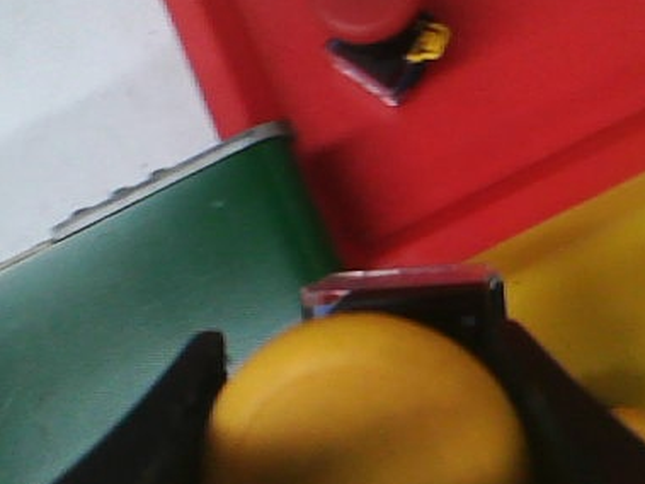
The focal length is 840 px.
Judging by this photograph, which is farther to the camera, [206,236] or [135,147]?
[135,147]

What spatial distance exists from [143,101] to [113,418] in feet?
0.47

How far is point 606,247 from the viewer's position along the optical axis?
12.20 inches

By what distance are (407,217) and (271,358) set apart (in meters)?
0.23

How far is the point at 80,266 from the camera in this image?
26.9cm

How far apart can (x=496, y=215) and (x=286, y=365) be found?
0.21 metres

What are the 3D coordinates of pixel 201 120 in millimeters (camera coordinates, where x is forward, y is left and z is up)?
(344, 50, 50)

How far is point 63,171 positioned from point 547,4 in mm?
208

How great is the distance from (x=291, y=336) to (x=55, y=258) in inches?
7.68

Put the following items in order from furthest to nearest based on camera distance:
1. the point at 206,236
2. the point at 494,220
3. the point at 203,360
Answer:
the point at 494,220 > the point at 206,236 > the point at 203,360

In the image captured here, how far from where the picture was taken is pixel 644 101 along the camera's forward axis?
311 mm

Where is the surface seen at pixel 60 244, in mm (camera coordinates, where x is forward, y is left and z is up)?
(271, 83, 0)

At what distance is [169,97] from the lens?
0.35m

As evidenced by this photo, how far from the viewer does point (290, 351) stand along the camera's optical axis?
0.300ft

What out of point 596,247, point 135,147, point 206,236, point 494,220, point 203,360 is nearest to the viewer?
point 203,360

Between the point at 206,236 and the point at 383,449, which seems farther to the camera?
the point at 206,236

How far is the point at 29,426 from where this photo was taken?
10.50 inches

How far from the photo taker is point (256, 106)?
313 millimetres

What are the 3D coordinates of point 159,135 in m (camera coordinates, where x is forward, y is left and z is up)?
(0.346, 0.068, 0.044)

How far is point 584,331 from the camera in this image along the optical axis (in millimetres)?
308

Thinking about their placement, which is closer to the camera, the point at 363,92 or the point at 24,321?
the point at 24,321

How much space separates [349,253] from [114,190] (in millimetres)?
105

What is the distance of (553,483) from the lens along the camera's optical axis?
0.08m
